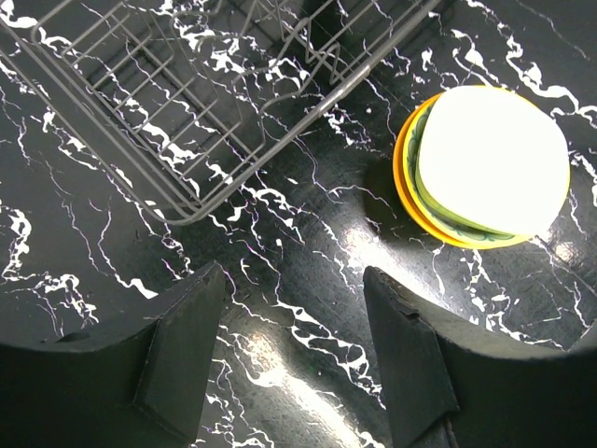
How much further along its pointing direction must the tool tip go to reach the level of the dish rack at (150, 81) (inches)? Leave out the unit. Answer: 10.1
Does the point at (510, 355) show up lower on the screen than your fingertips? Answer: yes
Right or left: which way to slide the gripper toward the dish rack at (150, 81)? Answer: left
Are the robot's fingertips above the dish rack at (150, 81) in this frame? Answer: no
